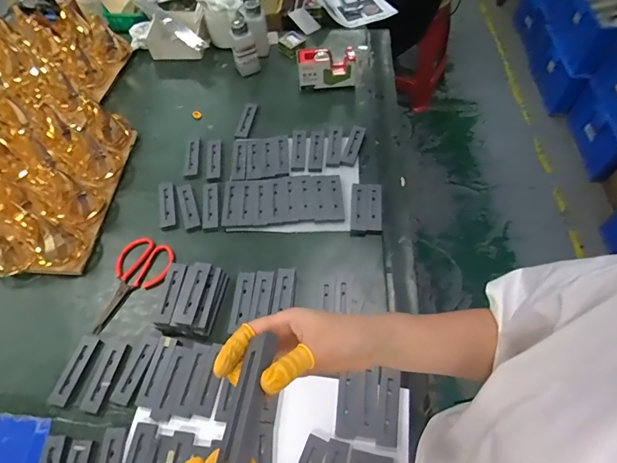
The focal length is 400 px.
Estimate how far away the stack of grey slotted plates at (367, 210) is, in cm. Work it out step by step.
Endpoints: (363, 184), (363, 236)
Physical size ≈ 10.2 cm
Apparent size = 236 - 184 = 52 px
Depth = focal length * physical size / apparent size = 400 * 10.2 / 52 = 78.5 cm
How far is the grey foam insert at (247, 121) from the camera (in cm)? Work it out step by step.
Endpoints: (252, 103), (239, 138)
Physical size ≈ 8.7 cm
Apparent size = sqrt((252 - 239)^2 + (138 - 103)^2) = 37 px
Depth = focal length * physical size / apparent size = 400 * 8.7 / 37 = 94.1 cm
